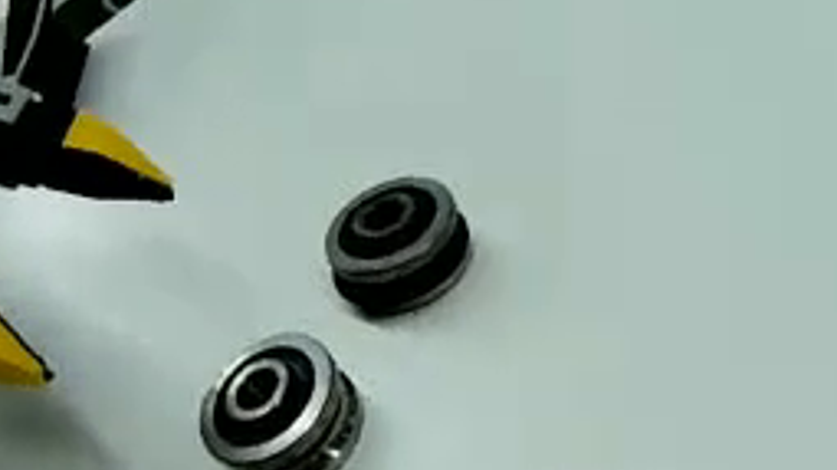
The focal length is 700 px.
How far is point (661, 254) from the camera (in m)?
0.187
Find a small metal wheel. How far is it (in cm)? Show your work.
Pixel: (280, 419)
Opposite edges: (232, 468), (335, 366)
Span in the image = sqrt((335 - 232)^2 + (468 - 366)^2) = 145 px
Physical span ≈ 3.6 cm
Distance from the camera = focal length * physical span / span in the image = 700 * 3.6 / 145 = 17.4 cm
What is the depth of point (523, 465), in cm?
15.9
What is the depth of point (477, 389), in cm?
17.8
